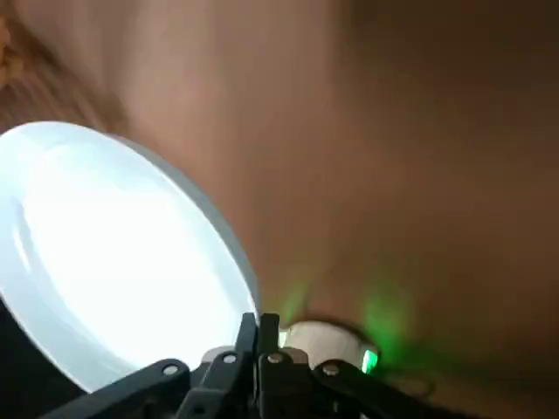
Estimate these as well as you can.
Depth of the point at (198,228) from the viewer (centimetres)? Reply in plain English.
The depth of the point at (198,228) is 15.0 centimetres.
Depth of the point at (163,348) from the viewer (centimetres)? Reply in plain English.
The depth of the point at (163,348) is 20.6 centimetres.
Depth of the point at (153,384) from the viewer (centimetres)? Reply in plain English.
The depth of the point at (153,384) is 9.5 centimetres.
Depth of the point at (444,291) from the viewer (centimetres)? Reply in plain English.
The depth of the point at (444,291) is 43.5 centimetres.
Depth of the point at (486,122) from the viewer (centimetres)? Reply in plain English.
The depth of the point at (486,122) is 28.2 centimetres.
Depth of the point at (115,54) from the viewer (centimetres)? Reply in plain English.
The depth of the point at (115,54) is 34.1 centimetres.
